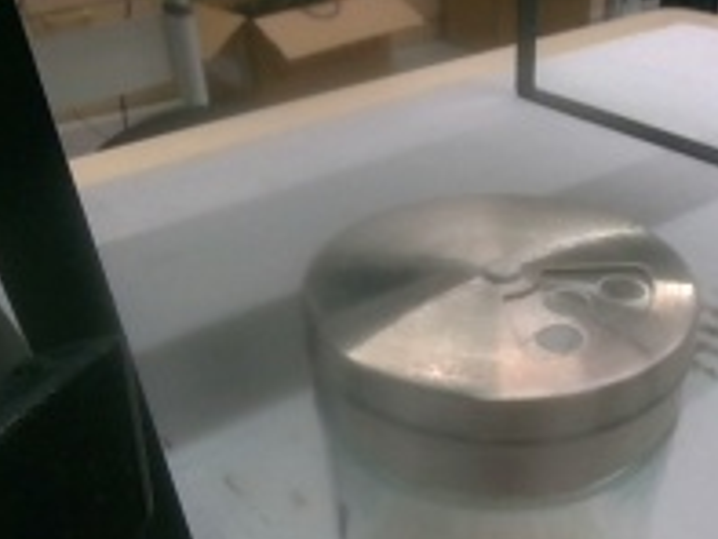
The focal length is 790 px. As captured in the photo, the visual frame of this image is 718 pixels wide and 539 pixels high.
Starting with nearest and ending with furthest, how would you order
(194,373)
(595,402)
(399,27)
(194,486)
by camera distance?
1. (595,402)
2. (194,486)
3. (194,373)
4. (399,27)

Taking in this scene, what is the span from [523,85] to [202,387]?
0.973 feet

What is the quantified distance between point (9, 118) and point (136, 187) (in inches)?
10.42

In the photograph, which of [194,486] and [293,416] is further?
[293,416]

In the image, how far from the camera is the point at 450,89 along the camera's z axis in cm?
48.4

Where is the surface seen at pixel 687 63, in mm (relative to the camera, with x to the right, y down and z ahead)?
(213, -134, 504)

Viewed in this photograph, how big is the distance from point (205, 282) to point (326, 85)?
2.11 metres

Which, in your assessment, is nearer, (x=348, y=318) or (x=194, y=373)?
(x=348, y=318)

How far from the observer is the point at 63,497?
78 mm

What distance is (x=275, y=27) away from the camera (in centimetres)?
228.0

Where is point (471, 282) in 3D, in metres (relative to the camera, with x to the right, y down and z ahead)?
(0.014, 0.002, 0.095)

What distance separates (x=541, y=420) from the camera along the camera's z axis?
0.258 feet

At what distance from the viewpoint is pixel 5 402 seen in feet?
0.25

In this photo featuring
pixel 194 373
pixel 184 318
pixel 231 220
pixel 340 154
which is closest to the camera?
pixel 194 373

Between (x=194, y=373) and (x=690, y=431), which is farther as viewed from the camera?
(x=194, y=373)

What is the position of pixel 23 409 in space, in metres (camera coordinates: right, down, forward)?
(-0.030, 0.013, 0.074)

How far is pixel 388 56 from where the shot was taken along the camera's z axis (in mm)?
2448

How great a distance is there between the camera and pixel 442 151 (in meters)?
0.40

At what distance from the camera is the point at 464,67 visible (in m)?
0.52

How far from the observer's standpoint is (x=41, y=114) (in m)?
0.12

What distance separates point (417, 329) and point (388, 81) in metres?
0.43

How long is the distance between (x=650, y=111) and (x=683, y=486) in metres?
0.29

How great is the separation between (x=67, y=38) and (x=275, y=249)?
1.51m
